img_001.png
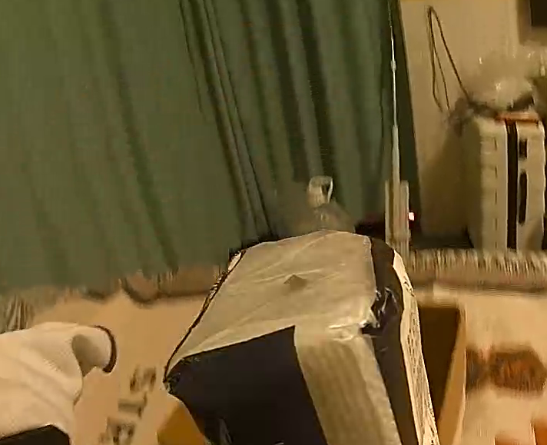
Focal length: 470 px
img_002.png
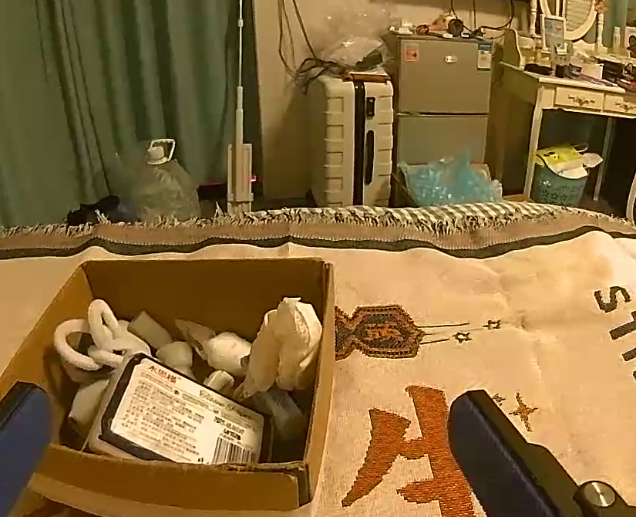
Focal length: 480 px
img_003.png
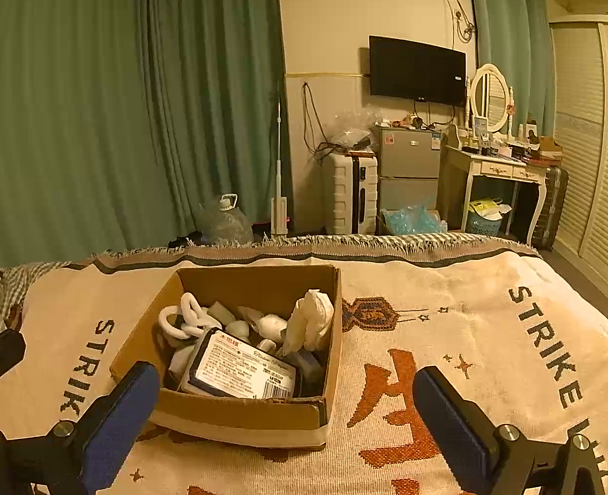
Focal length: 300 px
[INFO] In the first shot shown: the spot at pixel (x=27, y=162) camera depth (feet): 4
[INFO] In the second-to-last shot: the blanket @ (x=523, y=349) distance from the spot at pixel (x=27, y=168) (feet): 6
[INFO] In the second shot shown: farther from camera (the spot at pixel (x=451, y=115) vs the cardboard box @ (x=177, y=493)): spot at pixel (x=451, y=115)
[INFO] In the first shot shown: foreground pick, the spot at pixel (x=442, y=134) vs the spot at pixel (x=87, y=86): spot at pixel (x=87, y=86)
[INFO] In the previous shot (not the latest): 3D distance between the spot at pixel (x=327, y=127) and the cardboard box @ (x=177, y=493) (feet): 5
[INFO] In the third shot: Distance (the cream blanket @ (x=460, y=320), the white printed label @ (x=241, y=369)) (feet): 1
